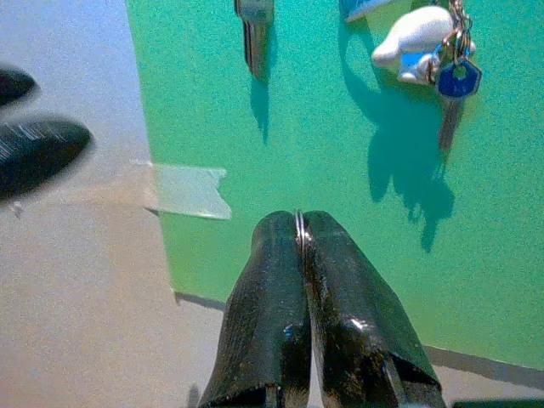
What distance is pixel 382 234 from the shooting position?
26.2cm

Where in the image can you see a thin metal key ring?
[299,223]

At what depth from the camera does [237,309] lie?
2.49 inches

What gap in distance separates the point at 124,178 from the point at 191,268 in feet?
0.349

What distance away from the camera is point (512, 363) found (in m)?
0.281

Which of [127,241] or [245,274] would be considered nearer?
[245,274]

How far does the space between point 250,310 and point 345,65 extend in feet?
0.652

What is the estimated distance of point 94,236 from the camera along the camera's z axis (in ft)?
1.165

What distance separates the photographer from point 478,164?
225 mm

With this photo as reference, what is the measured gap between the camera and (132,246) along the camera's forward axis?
0.347m

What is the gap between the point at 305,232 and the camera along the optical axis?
0.086 m

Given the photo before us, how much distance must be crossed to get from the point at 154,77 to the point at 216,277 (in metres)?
0.186

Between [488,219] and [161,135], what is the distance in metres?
0.258

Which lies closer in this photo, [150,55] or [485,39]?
[485,39]

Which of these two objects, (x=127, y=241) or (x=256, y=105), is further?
(x=127, y=241)

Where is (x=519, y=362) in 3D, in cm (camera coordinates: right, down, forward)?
(20.7, 13.3, 27.9)

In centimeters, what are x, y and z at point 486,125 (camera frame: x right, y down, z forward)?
(13.8, -4.9, 21.5)

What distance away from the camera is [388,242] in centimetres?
26.4
